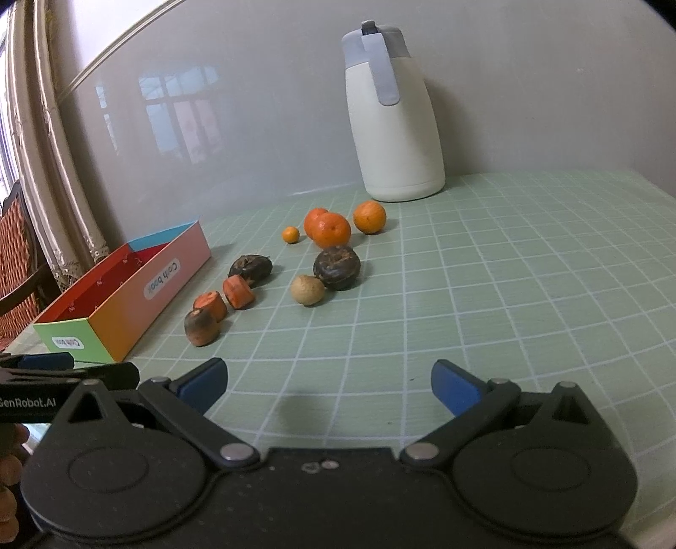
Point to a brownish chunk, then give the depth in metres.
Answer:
(201, 326), 0.242 metres

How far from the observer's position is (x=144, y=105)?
21.06 inches

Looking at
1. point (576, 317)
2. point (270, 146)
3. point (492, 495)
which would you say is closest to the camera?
point (492, 495)

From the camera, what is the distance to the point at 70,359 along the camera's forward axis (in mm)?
196

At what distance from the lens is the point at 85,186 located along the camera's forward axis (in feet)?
2.204

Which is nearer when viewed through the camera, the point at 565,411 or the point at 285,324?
the point at 565,411

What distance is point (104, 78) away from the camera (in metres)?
0.503

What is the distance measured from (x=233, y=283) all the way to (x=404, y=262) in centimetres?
15.6

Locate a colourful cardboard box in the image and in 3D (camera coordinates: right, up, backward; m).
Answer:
(126, 295), at (-0.208, -0.007, -0.273)

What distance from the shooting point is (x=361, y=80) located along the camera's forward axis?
0.352 metres

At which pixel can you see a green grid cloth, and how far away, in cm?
(507, 275), 22.5 cm

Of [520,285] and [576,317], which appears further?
[520,285]

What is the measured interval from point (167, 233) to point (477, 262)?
0.422 meters

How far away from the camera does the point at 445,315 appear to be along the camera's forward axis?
8.13 inches

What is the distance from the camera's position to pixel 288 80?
470 mm

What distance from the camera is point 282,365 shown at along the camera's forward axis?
206 mm

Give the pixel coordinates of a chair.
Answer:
[16, 262]

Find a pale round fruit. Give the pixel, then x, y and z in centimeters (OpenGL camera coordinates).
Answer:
(308, 289), at (-1.7, -0.1, -24.9)

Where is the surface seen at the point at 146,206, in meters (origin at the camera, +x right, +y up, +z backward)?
(-0.462, 0.207, -0.675)

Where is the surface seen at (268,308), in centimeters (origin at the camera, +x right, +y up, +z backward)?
(-5.4, -1.8, -27.6)

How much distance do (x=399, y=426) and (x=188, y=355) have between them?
0.600 ft

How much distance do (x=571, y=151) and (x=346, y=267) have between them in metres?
0.514

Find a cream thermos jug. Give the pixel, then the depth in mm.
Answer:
(390,118), 365 mm
